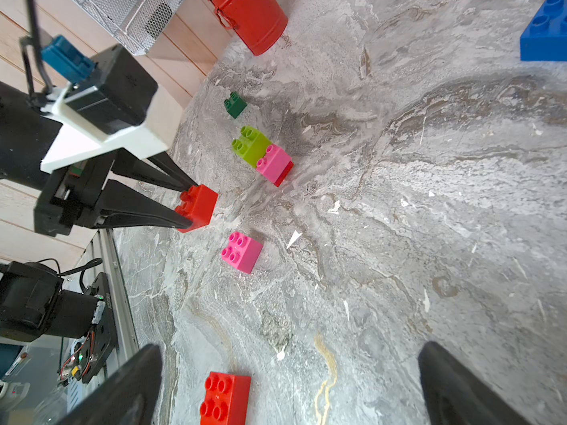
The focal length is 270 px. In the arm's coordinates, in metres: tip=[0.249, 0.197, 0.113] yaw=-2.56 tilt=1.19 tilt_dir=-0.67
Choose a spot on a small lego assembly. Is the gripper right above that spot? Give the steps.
Small lego assembly: pixel (226, 401)
Spot straight below the gripper: (398, 381)
Offset right in the picture ~ -0.131 m
Offset up in the picture ~ -0.010 m
Picture right, in the arm's axes = (cos(yaw), sin(yaw)) = (cos(-2.56), sin(-2.56)) = (-0.836, -0.549)
Picture up, in the arm's axes = (-sin(yaw), cos(yaw)) = (0.549, -0.836)
Move = offset right * picture right + offset up * picture up = -0.131 * (-0.836, -0.549) + (-0.010) * (0.549, -0.836) = (0.104, 0.080) m
New position = tip + move = (0.249, 0.197) + (0.104, 0.080) = (0.353, 0.277) m
Distance to move = sqrt(0.104**2 + 0.080**2) = 0.131 m
Lined up (within 0.02 m)? 0.131 >= 0.02, so no
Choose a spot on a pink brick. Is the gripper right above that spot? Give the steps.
Pink brick: pixel (242, 251)
Spot straight below the gripper: (398, 381)
Offset right in the picture ~ -0.131 m
Offset up in the picture ~ 0.110 m
Picture right, in the arm's axes = (cos(yaw), sin(yaw)) = (cos(-2.56), sin(-2.56)) = (-0.836, -0.549)
Picture up, in the arm's axes = (-sin(yaw), cos(yaw)) = (0.549, -0.836)
Move = offset right * picture right + offset up * picture up = -0.131 * (-0.836, -0.549) + 0.110 * (0.549, -0.836) = (0.170, -0.020) m
New position = tip + move = (0.249, 0.197) + (0.170, -0.020) = (0.419, 0.177) m
Distance to move = sqrt(0.170**2 + (-0.020)**2) = 0.171 m
Lined up (within 0.02 m)? 0.171 >= 0.02, so no
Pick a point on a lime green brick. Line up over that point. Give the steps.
Lime green brick: pixel (250, 146)
Spot straight below the gripper: (398, 381)
Offset right in the picture ~ -0.090 m
Offset up in the picture ~ 0.193 m
Picture right, in the arm's axes = (cos(yaw), sin(yaw)) = (cos(-2.56), sin(-2.56)) = (-0.836, -0.549)
Picture up, in the arm's axes = (-sin(yaw), cos(yaw)) = (0.549, -0.836)
Move = offset right * picture right + offset up * picture up = -0.090 * (-0.836, -0.549) + 0.193 * (0.549, -0.836) = (0.181, -0.112) m
New position = tip + move = (0.249, 0.197) + (0.181, -0.112) = (0.430, 0.085) m
Distance to move = sqrt(0.181**2 + (-0.112)**2) = 0.213 m
Lined up before the move (within 0.02 m)? 0.213 >= 0.02, so no
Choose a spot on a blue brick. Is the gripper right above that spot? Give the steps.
Blue brick: pixel (565, 25)
Spot straight below the gripper: (398, 381)
Offset right in the picture ~ 0.152 m
Offset up in the picture ~ 0.172 m
Picture right, in the arm's axes = (cos(yaw), sin(yaw)) = (cos(-2.56), sin(-2.56)) = (-0.836, -0.549)
Picture up, in the arm's axes = (-sin(yaw), cos(yaw)) = (0.549, -0.836)
Move = offset right * picture right + offset up * picture up = 0.152 * (-0.836, -0.549) + 0.172 * (0.549, -0.836) = (-0.033, -0.227) m
New position = tip + move = (0.249, 0.197) + (-0.033, -0.227) = (0.216, -0.030) m
Distance to move = sqrt((-0.033)**2 + (-0.227)**2) = 0.229 m
Lined up (within 0.02 m)? 0.229 >= 0.02, so no
